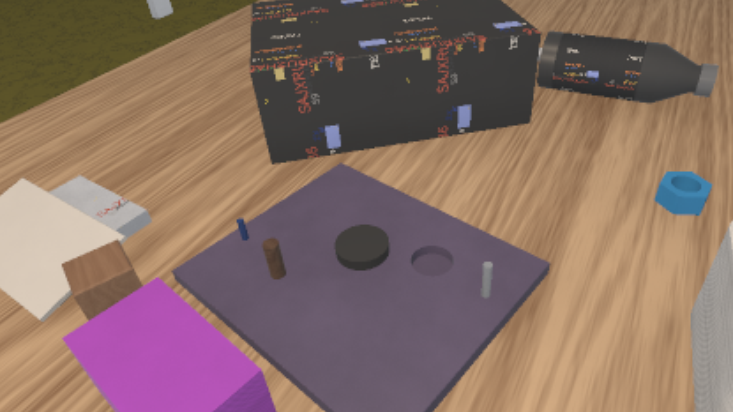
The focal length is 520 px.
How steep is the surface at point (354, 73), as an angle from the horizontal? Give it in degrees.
approximately 90 degrees

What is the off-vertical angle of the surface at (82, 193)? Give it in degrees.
approximately 90 degrees

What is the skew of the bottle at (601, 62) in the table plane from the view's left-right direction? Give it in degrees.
approximately 29 degrees

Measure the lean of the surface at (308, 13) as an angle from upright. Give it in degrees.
approximately 90 degrees

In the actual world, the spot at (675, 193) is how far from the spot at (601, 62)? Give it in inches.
approximately 7 in

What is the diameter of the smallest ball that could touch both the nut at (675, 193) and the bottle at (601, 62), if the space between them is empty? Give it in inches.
approximately 5 in

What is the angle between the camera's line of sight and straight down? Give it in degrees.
approximately 51 degrees

